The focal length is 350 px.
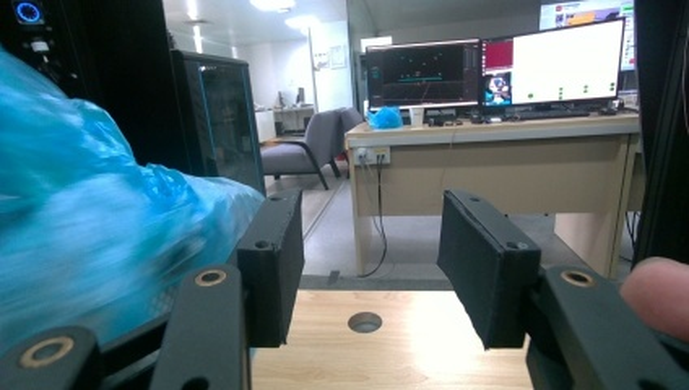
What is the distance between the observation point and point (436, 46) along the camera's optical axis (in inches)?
74.68

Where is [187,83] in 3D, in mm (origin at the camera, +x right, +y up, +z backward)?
(-619, 442, -1399)

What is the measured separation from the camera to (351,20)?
4700 mm

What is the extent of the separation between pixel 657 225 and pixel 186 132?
1686 mm

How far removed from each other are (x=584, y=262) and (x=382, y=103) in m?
1.346

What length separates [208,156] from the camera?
1548mm

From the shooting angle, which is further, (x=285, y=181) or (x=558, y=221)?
(x=285, y=181)

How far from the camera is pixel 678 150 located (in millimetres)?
1052

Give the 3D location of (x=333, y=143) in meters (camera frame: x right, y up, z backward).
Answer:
(-0.103, 0.562, -3.904)

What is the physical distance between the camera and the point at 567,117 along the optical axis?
158.3cm

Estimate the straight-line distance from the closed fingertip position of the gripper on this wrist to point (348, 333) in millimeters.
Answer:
421

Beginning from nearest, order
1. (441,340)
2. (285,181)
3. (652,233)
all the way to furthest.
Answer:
1. (441,340)
2. (652,233)
3. (285,181)

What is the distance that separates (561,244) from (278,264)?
2334 mm

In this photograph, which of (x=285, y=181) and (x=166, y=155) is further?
(x=285, y=181)

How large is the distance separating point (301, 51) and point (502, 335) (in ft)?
17.115

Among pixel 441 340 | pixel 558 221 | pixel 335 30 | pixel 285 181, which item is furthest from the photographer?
pixel 335 30

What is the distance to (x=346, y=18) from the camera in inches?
183.48

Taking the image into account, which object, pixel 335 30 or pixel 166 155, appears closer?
pixel 166 155

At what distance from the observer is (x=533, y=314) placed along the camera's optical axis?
6.9 centimetres

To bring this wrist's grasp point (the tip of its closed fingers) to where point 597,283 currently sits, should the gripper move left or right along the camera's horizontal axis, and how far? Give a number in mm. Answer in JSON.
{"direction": "right", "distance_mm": 38}

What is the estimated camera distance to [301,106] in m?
4.887

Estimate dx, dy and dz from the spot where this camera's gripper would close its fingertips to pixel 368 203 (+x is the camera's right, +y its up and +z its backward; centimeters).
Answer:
(11.1, -3.8, -160.2)

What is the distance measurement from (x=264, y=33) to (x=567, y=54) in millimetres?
4054

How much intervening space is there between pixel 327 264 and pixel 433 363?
161.1 cm

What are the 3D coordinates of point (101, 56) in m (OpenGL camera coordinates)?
(-0.875, 0.502, -1.268)

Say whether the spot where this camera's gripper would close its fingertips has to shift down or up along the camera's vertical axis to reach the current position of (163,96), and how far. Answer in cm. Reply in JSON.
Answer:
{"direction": "up", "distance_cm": 37.4}

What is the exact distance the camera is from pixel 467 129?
1546 mm
